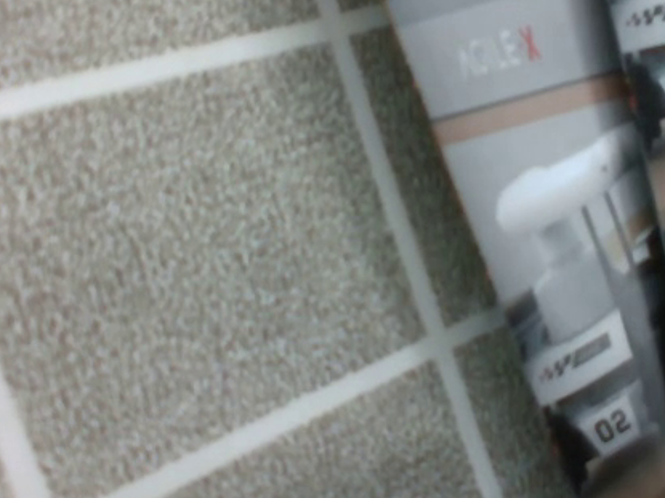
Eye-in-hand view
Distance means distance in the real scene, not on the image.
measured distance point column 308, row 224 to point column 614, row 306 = 0.034 m
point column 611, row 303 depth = 0.101 m
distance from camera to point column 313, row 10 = 0.094 m
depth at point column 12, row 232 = 0.079 m
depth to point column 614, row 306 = 0.101 m
